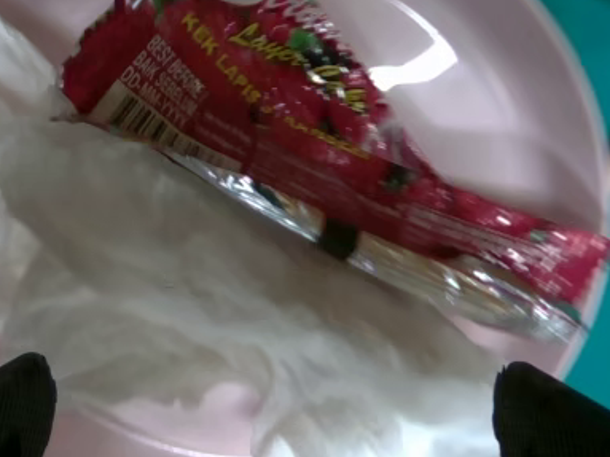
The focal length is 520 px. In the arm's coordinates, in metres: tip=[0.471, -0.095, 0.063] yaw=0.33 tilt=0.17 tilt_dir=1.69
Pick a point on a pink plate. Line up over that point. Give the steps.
Pink plate: pixel (451, 31)
Where the gripper would land: (269, 335)
Gap right in the image ≈ 0.047 m
Gap up in the image ≈ 0.063 m
Image right, in the arm's axes = (cos(yaw), sin(yaw)) = (cos(0.33), sin(0.33)) = (0.946, 0.324)
Image up, in the arm's axes = (-sin(yaw), cos(yaw)) = (-0.324, 0.946)
Move = gap right × image right + gap up × image up = 0.047 × (0.946, 0.324) + 0.063 × (-0.324, 0.946) = (0.024, 0.075) m
New position = tip + move = (0.471, -0.095) + (0.024, 0.075) = (0.495, -0.020) m
Distance to move = √(0.024² + 0.075²) = 0.079 m
Lined up to begin with (within 0.02 m)? 0.079 ≥ 0.02, so no
